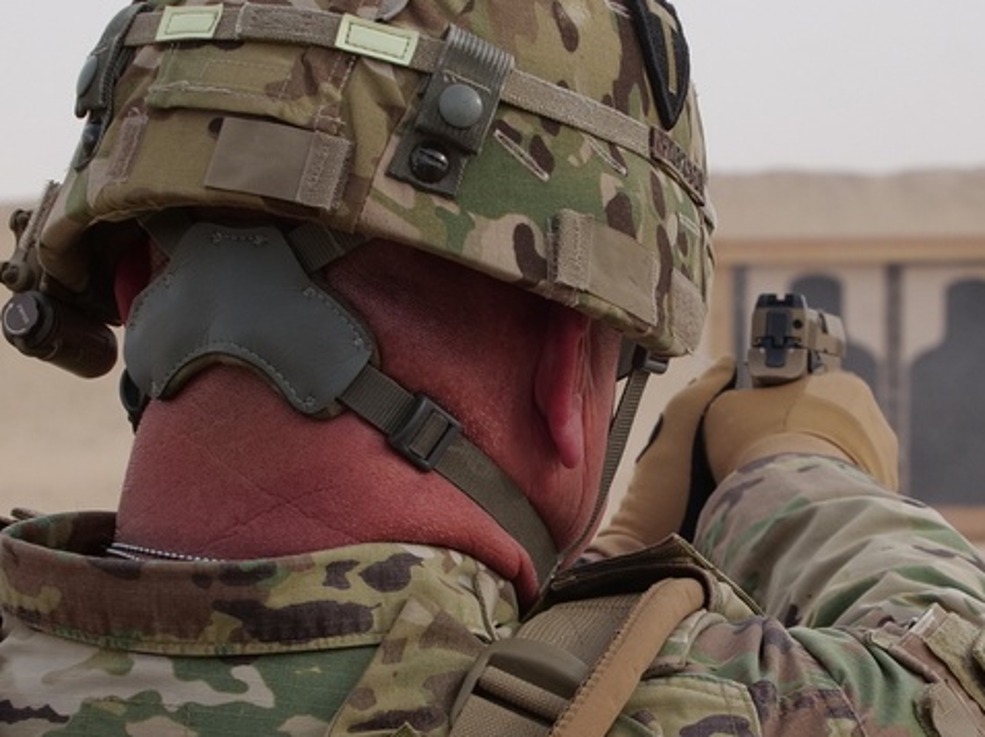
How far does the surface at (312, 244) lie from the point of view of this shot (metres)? 1.138 m.
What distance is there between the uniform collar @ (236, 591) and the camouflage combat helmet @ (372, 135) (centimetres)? 19.0 cm.
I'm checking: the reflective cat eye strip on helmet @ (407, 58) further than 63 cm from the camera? Yes.
